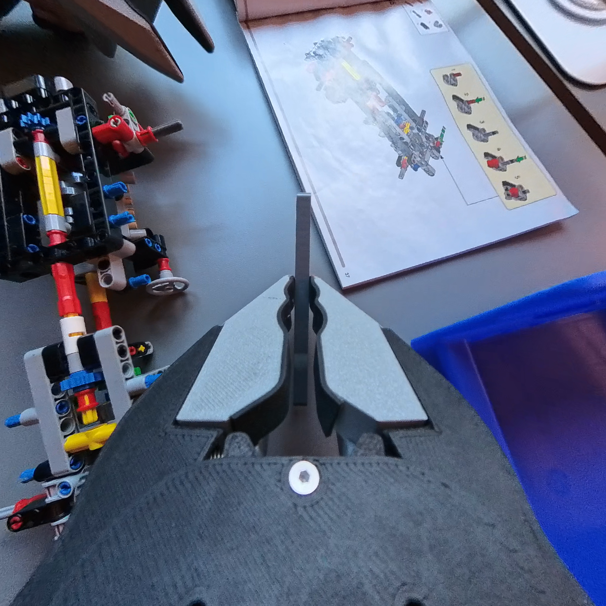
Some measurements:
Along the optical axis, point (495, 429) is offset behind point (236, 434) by 50 mm.
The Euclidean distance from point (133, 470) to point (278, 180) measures 190 mm.
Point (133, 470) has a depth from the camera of 54 mm.
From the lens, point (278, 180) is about 193 mm away.
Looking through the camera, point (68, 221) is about 124 mm away.
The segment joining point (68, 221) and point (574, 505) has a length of 319 mm.
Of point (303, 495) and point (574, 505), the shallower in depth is point (303, 495).
